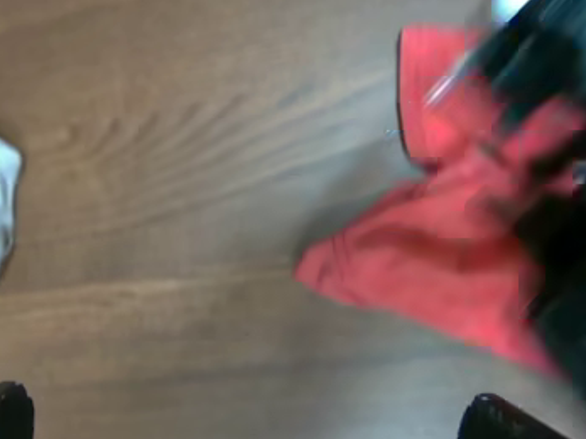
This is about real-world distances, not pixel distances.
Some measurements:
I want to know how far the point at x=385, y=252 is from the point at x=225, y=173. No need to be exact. about 5 in
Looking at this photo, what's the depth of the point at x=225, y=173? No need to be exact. about 16 in
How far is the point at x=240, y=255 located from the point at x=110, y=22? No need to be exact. about 8 in
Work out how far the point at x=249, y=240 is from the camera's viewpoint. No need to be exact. about 15 in
